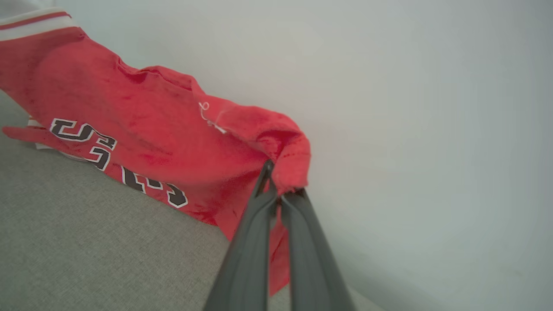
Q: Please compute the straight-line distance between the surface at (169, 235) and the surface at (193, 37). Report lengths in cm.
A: 27.3 cm
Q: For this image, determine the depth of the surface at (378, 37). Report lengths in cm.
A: 21.9 cm
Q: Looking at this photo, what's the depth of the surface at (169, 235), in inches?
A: 9.2 in
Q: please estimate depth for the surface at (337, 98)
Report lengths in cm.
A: 26.5 cm
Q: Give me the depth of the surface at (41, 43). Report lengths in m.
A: 0.188 m
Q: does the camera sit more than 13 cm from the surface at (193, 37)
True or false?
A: True
